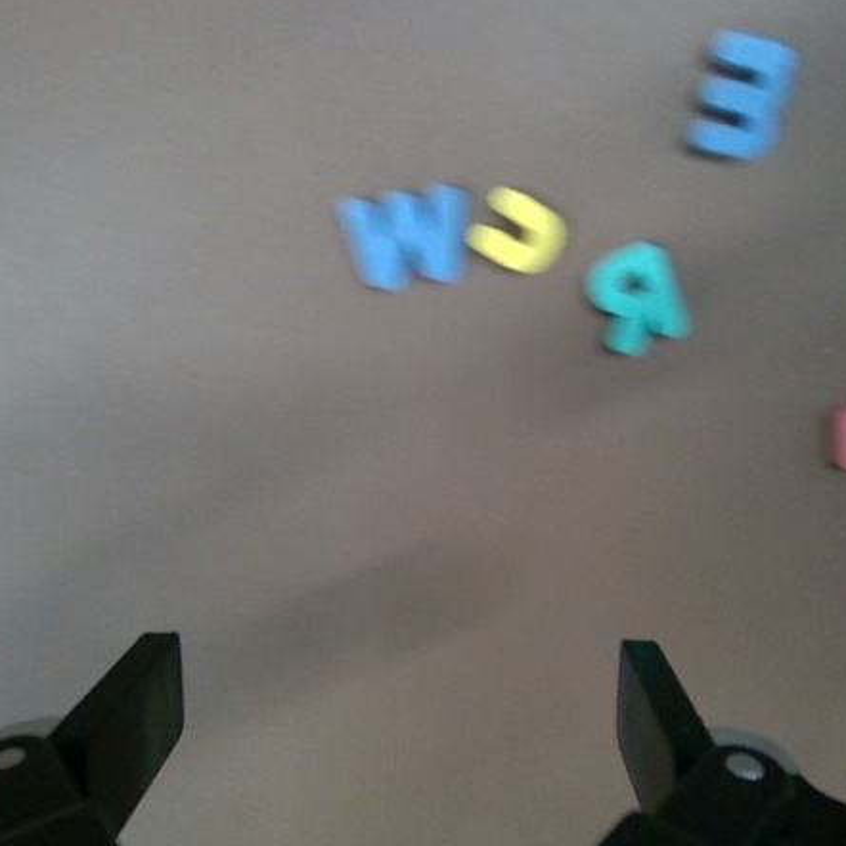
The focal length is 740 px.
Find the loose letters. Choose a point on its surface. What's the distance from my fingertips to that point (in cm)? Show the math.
Where the fingertips would meet: at (401, 675), depth ≈ 16.4 cm
Loose letters: at (615, 291), depth ≈ 25.9 cm
Ahead = object depth - fingertip depth = 25.9 - 16.4 = 9.5 cm
Right of the fingertips ≈ 6.9 cm
Down from the fingertips ≈ -9.8 cm
Straight-line distance = sqrt(ahead^2 + right^2 + down^2) = sqrt(9.5^2 + 6.9^2 + (-9.8)^2) = 15.3 cm
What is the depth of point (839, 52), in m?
0.246
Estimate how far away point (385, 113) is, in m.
0.249
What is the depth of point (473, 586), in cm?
29.6
